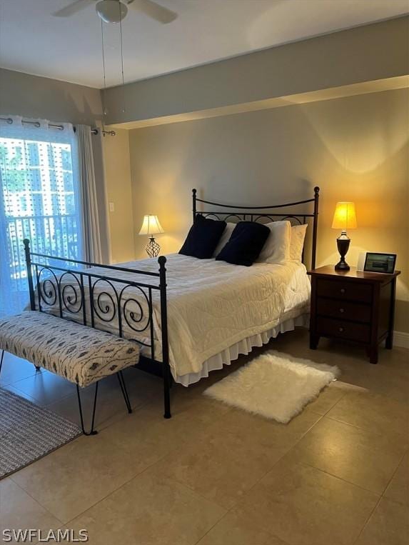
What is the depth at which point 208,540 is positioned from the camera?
1.73 m

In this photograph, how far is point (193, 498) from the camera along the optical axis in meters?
1.96

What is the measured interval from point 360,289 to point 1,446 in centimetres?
278

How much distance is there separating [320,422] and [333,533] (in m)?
0.85

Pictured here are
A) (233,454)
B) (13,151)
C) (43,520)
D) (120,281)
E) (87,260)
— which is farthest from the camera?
(87,260)

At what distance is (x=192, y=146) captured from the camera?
193 inches

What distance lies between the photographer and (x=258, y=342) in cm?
347

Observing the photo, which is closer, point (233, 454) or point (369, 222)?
point (233, 454)

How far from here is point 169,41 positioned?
344cm

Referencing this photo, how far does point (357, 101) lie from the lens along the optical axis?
3661 mm

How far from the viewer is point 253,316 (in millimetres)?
3348

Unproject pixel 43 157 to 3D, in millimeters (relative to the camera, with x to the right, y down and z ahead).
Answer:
(-1752, -1248, 4472)

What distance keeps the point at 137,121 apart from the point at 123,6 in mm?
2347

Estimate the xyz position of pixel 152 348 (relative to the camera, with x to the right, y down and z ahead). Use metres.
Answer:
(-0.34, 0.50, 2.68)

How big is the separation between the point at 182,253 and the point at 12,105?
91.1 inches

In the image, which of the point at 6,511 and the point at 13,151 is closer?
the point at 6,511

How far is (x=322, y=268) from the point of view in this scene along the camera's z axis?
3784 mm

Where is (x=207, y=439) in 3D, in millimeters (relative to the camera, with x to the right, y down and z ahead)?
(17, 984, 2425)

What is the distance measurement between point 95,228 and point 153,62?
1988 millimetres

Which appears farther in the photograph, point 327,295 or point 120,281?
point 327,295

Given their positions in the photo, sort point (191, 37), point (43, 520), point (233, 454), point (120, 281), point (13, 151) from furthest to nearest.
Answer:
point (13, 151)
point (191, 37)
point (120, 281)
point (233, 454)
point (43, 520)

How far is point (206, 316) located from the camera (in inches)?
114

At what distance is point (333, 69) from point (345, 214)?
1.19 metres
